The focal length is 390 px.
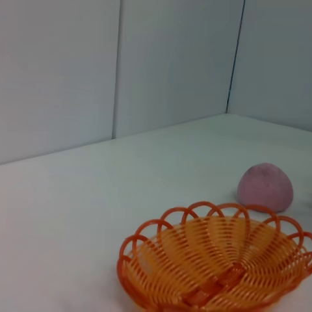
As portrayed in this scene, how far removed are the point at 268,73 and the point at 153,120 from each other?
0.30 meters

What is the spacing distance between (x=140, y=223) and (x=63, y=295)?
12.1 centimetres

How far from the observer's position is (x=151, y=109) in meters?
0.69

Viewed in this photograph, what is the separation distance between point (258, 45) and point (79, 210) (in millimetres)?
588

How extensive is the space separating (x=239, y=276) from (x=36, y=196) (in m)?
0.23

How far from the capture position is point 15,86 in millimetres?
479

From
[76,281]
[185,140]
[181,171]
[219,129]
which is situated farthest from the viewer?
[219,129]

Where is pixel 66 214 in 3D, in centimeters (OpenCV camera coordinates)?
(-8.8, 5.8, 39.4)

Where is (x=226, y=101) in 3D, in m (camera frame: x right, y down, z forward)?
(0.158, -0.124, 0.886)

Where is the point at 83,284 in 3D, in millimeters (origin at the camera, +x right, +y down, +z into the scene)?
(-53, 95, 296)

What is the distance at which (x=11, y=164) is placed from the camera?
50.0 cm

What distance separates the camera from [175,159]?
1.886 ft

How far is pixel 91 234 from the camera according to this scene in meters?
0.36

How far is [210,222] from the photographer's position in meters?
0.35

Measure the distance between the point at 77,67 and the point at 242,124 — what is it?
404 millimetres

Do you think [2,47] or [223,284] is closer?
[223,284]

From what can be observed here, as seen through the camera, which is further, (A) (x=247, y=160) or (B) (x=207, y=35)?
(B) (x=207, y=35)

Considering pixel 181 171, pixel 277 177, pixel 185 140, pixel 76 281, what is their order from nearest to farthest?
pixel 76 281, pixel 277 177, pixel 181 171, pixel 185 140

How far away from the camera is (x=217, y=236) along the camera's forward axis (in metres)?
0.34

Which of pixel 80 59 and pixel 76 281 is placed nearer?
pixel 76 281

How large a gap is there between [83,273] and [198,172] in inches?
10.33

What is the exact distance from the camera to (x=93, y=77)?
56.5 cm

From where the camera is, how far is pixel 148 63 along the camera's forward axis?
2.114 feet
